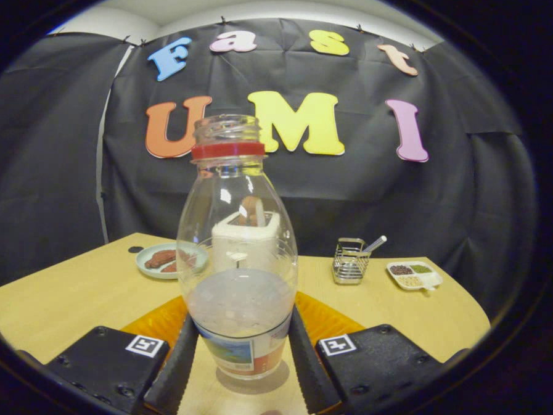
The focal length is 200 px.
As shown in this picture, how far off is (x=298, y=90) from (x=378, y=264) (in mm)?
730

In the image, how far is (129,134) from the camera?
70.7 cm

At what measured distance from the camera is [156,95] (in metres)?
0.708

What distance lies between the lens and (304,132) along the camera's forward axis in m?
0.654

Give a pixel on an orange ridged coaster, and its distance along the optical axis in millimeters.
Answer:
[328,319], 97 millimeters

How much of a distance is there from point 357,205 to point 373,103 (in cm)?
46.2

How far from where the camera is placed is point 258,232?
0.083 metres

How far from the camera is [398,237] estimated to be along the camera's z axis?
64.1 centimetres

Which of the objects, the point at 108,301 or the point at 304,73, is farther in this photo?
the point at 304,73

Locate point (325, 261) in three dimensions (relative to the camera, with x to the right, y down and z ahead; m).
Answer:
(0.144, 0.170, 0.544)

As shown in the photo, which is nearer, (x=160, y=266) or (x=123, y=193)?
(x=160, y=266)

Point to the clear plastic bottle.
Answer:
[237,251]

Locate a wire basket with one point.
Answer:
(351, 263)

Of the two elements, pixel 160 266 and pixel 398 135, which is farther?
pixel 398 135

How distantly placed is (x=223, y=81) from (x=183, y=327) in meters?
0.926

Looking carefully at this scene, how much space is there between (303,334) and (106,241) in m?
1.102

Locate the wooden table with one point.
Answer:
[75,293]

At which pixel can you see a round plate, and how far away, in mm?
[149, 263], 429 mm

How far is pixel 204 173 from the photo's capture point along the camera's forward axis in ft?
0.285

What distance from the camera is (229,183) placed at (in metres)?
0.085

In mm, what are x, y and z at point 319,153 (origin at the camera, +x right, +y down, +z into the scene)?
(147, -207, 649)

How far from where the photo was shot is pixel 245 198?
84mm
